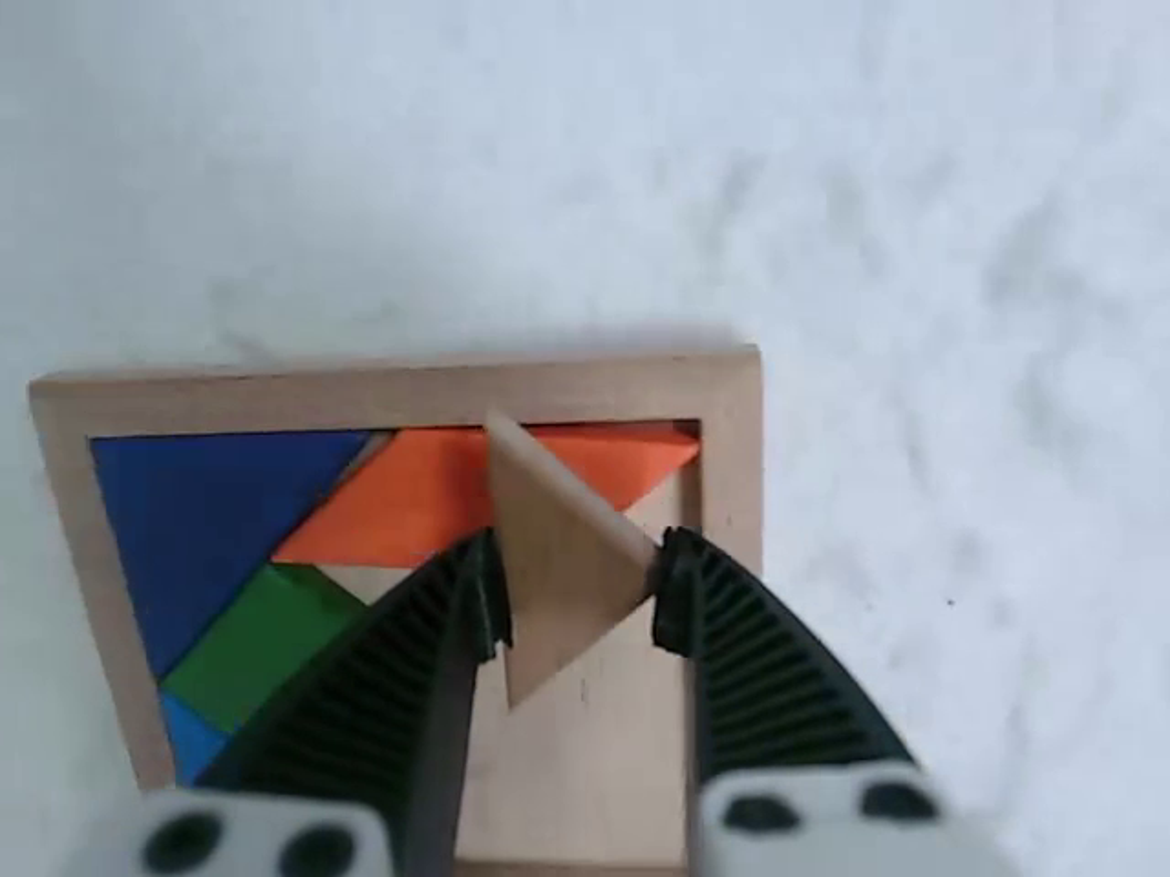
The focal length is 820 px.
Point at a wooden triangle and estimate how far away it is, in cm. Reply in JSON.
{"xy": [545, 576], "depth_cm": 12.3}
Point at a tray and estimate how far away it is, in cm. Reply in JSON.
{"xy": [730, 459], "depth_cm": 13.0}
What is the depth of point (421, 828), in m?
0.081
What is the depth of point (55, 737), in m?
0.170
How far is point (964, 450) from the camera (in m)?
0.133
